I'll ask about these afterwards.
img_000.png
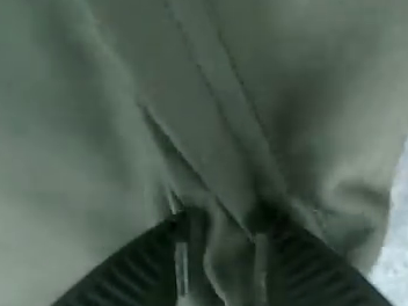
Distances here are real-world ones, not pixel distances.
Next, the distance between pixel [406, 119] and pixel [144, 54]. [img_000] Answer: Pixel [406, 119] and pixel [144, 54] are 2.3 inches apart.
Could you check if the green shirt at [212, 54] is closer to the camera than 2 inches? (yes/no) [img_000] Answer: No
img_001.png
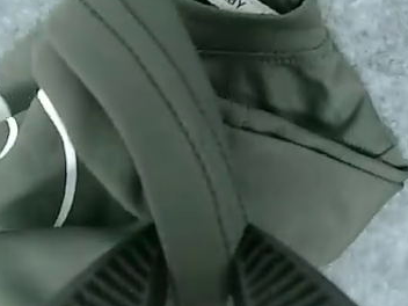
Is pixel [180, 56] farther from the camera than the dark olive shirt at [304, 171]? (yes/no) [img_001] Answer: No
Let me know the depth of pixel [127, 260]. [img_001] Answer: The z-distance from the camera to pixel [127, 260] is 4.4 inches.
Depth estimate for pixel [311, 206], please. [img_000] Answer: Pixel [311, 206] has a depth from the camera of 4.8 inches.
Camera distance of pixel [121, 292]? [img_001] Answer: In camera coordinates, pixel [121, 292] has a depth of 4.0 inches.
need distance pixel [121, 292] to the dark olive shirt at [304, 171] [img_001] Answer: A string stretched from pixel [121, 292] to the dark olive shirt at [304, 171] would measure 3.7 inches.
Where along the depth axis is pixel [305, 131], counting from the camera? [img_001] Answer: The z-distance from the camera to pixel [305, 131] is 7.1 inches.
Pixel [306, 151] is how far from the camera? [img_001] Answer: The camera is separated from pixel [306, 151] by 7.0 inches.
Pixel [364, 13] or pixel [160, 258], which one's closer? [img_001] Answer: Of the two, pixel [160, 258] and pixel [364, 13], the one nearest the camera is pixel [160, 258].
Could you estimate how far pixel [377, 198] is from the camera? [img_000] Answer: In camera coordinates, pixel [377, 198] has a depth of 4.8 inches.
